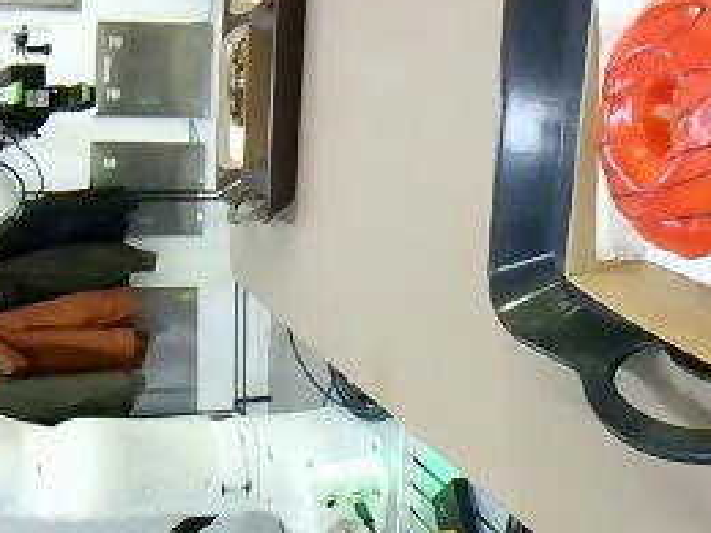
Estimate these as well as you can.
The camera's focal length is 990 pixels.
### Is it the red donut @ (706, 116) or the point at (20, 296) that's farther from the camera? Return JSON.
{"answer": "point at (20, 296)"}

### depth from camera for the point at (685, 490)
Answer in mm. No need to be exact. Return JSON.
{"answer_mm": 374}

### Give me the depth of the point at (192, 356). Answer in mm. No need to be exact. Return JSON.
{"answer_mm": 4634}

### Give me the depth of the point at (586, 107). Answer in mm. No need to be exact. Return JSON.
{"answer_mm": 379}

### Please determine whether the point at (657, 165) is closer to the camera than the point at (181, 50). Return JSON.
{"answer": true}

### Roughly how far is the point at (195, 482) from the red donut @ (706, 116) in the actual scene? Answer in mm. No need to be exact. Return JSON.
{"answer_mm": 865}

### How distant is the point at (586, 107) from the point at (20, 296)? Answer in mm. No need to be exact. Return JSON.
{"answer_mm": 4271}

### What distance separates the point at (195, 482) from the camera? Answer in mm. No need to be exact. Return JSON.
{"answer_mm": 1059}

